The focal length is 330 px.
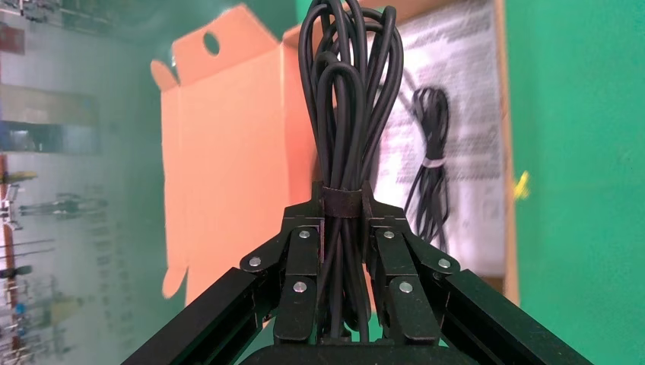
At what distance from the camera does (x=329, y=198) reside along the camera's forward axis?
0.149 meters

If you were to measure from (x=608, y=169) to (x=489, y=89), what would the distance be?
87mm

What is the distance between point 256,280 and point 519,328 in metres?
0.073

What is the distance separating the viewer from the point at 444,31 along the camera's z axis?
24.4 centimetres

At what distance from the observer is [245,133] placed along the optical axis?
1.148 ft

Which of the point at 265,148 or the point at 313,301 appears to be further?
the point at 265,148

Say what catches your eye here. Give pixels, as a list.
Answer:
- cable [346, 98]

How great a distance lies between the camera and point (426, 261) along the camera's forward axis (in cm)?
11.0

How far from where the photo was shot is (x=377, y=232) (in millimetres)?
124

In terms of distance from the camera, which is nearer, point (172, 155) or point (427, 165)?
point (427, 165)

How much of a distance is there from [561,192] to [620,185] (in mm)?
28

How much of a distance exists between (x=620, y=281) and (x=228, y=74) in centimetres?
37.2

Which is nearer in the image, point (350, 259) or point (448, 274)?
point (448, 274)

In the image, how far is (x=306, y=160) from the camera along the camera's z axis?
1.044 feet

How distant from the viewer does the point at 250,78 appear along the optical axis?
33.9 centimetres

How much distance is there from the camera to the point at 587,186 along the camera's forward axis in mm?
202

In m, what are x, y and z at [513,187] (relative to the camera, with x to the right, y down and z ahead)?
(0.130, 0.001, 0.225)

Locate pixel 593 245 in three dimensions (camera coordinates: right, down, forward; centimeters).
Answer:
(16.7, 3.6, 20.2)
